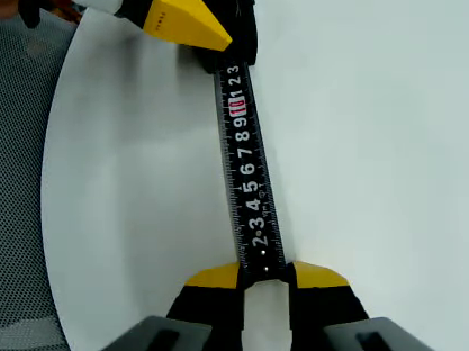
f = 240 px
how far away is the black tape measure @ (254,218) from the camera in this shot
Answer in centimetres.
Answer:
11.8 cm
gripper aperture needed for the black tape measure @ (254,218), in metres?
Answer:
0.023 m
